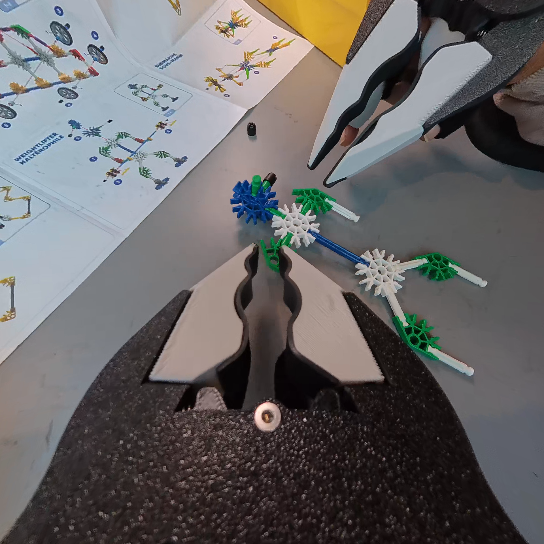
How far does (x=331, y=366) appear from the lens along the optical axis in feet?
0.221

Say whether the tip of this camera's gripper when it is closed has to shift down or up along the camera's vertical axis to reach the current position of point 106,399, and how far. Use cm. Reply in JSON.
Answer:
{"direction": "down", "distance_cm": 4.7}

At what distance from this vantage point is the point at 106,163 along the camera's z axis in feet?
0.691

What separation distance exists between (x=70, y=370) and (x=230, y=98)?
0.296 meters

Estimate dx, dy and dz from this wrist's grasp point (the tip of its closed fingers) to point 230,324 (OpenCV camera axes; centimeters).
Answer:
(-1.5, 3.3, -7.2)

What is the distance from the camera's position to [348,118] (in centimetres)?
16.1

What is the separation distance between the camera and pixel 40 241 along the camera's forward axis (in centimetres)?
17.5

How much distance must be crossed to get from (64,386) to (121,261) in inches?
3.39

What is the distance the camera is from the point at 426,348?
160 millimetres

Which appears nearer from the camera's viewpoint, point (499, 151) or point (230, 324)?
point (230, 324)

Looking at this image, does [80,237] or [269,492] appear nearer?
[269,492]

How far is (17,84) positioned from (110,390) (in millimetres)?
333

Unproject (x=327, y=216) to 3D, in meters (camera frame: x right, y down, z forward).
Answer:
(0.051, -0.051, 0.207)

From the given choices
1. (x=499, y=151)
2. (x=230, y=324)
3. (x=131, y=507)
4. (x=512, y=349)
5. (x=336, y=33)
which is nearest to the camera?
(x=131, y=507)

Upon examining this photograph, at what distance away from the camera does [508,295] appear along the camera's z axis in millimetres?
188

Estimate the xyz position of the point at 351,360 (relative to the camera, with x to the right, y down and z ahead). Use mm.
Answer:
(24, 27, 69)

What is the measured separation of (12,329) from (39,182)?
0.127 meters

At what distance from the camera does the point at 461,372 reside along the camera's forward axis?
0.161 meters

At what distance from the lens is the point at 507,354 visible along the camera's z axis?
0.169m

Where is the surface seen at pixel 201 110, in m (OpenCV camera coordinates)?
(-0.077, -0.176, 0.249)

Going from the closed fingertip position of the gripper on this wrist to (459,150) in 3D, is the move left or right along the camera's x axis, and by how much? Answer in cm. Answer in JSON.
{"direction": "right", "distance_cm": 21.0}

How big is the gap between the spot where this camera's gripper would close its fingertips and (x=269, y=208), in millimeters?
44

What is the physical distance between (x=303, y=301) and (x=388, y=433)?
0.050 meters

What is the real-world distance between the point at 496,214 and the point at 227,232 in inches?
10.21

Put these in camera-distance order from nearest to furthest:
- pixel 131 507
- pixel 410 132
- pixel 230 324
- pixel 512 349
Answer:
pixel 131 507, pixel 230 324, pixel 410 132, pixel 512 349

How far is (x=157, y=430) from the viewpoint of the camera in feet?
0.163

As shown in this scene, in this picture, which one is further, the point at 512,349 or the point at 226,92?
the point at 226,92
